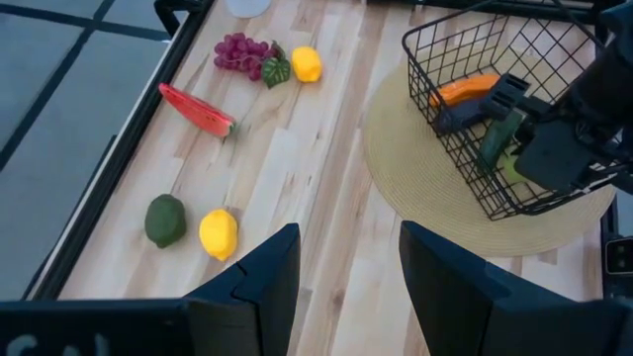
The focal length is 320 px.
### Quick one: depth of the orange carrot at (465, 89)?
About 49.8 cm from the camera.

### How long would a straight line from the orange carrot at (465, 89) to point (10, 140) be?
Looks like 218.0 cm.

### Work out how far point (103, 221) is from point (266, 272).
About 54.6 cm.

